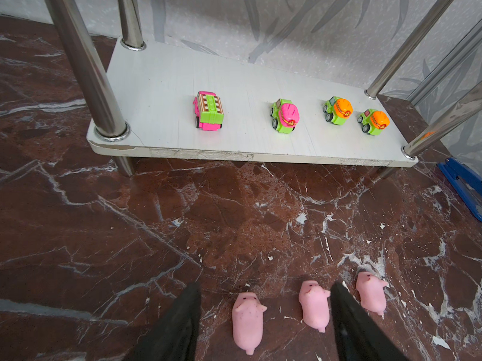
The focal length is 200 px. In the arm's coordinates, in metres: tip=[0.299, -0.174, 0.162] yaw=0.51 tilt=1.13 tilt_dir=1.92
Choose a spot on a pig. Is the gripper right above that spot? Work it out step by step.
Pig: pixel (248, 307)
Going straight down, the gripper lands at: (217, 322)
Offset right in the image ≈ 0.025 m
Offset up in the image ≈ 0.010 m
Image right, in the arm's axes = (cos(yaw), sin(yaw)) = (cos(0.51), sin(0.51)) = (0.873, 0.488)
Image up, in the arm's axes = (-sin(yaw), cos(yaw)) = (-0.488, 0.873)
Move = offset right · image right + offset up · image up = 0.025 · (0.873, 0.488) + 0.010 · (-0.488, 0.873) = (0.017, 0.021) m
New position = tip + move = (0.299, -0.174) + (0.017, 0.021) = (0.316, -0.153) m
Distance to move = √(0.017² + 0.021²) = 0.027 m
Lined up (within 0.02 m)? 0.027 ≥ 0.02, so no
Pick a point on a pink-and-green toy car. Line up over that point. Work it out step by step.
Pink-and-green toy car: pixel (208, 103)
Going straight down, the gripper lands at: (217, 322)
Offset right in the image ≈ -0.053 m
Offset up in the image ≈ 0.186 m
Image right, in the arm's axes = (cos(yaw), sin(yaw)) = (cos(0.51), sin(0.51)) = (0.873, 0.488)
Image up, in the arm's axes = (-sin(yaw), cos(yaw)) = (-0.488, 0.873)
Move = offset right · image right + offset up · image up = -0.053 · (0.873, 0.488) + 0.186 · (-0.488, 0.873) = (-0.137, 0.137) m
New position = tip + move = (0.299, -0.174) + (-0.137, 0.137) = (0.162, -0.037) m
Distance to move = √((-0.137)² + 0.137²) = 0.194 m
Lined up to begin with (within 0.02 m)? 0.194 ≥ 0.02, so no
